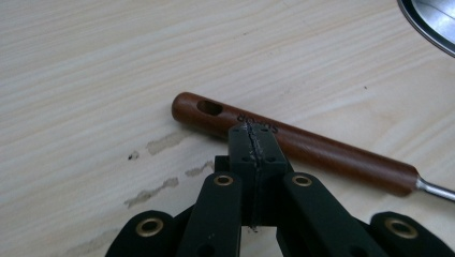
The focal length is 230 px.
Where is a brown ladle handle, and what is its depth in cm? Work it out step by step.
Location: (295, 145)
Edges: (173, 103), (415, 184)
Size in the image = sqrt((415 - 173)**2 + (184 - 103)**2) = 255 px
Physical size ~ 12.8 cm
Distance = focal length * physical size / size in the image = 230 * 12.8 / 255 = 11.5 cm
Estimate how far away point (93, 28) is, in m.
0.183
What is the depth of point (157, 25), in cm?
18.2
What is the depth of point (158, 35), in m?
0.177
